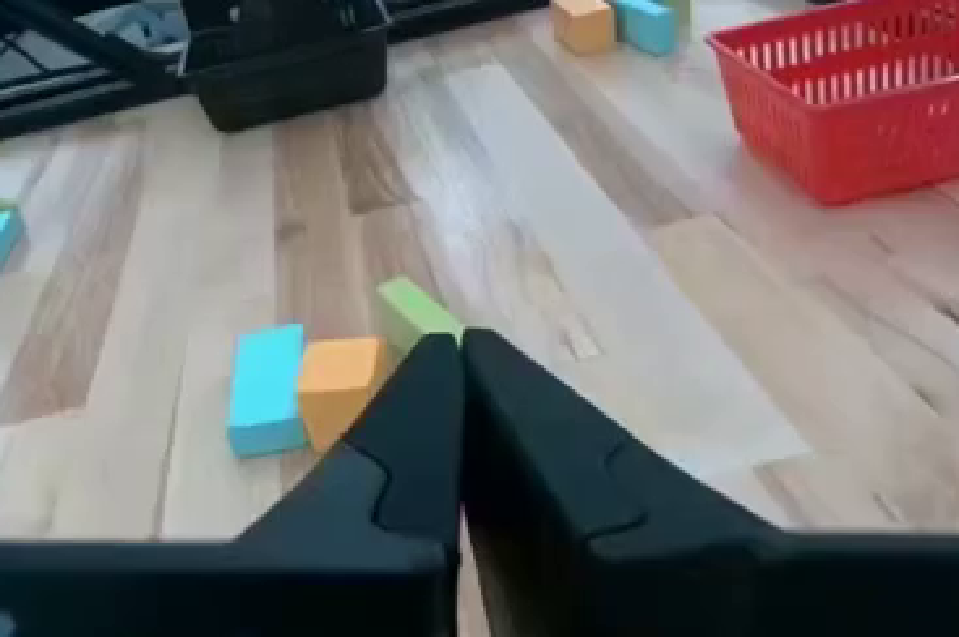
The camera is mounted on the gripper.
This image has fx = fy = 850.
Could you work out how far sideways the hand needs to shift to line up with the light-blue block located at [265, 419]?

53 mm left

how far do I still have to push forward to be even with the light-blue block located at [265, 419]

173 mm

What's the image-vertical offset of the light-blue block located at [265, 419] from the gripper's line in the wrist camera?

122 mm down

